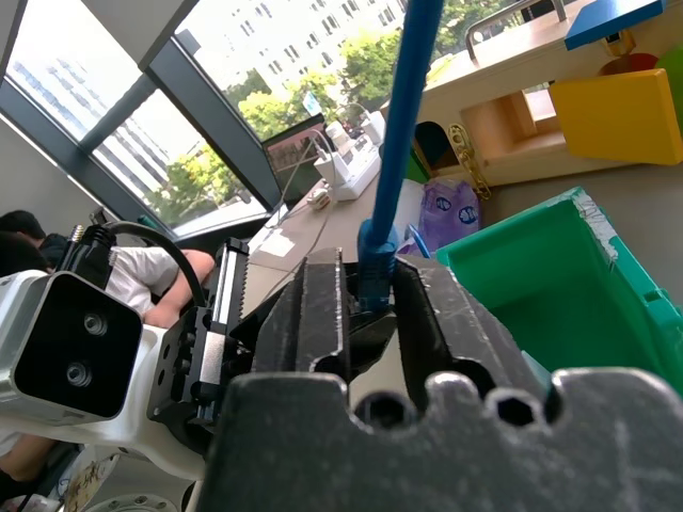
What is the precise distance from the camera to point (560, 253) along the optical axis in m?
0.335

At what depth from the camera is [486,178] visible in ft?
1.620

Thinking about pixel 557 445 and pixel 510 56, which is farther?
pixel 510 56

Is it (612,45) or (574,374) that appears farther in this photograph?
(612,45)

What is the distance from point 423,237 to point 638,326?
0.211 metres

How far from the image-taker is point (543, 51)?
0.369m

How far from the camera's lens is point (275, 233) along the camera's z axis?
85.5 centimetres

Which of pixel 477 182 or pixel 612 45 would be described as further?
pixel 477 182

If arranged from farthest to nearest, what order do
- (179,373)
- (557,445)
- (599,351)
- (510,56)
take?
(510,56) → (599,351) → (179,373) → (557,445)

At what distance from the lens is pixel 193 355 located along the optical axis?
0.169 m

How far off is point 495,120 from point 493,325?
468 millimetres

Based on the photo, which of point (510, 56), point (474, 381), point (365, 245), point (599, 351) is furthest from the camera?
point (510, 56)

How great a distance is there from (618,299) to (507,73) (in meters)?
0.234

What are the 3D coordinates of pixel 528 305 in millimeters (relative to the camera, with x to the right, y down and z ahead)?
(164, 43, 356)

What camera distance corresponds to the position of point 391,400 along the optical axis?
62 mm

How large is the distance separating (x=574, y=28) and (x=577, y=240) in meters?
0.163

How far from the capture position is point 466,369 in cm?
7.4

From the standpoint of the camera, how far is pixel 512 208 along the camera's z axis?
1.492 feet

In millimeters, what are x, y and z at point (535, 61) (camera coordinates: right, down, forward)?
(181, -177, 379)

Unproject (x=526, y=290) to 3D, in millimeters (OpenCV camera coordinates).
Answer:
(164, 31, 360)

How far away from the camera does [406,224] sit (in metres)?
0.463

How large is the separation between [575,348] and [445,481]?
314mm

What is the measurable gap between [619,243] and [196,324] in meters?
0.252
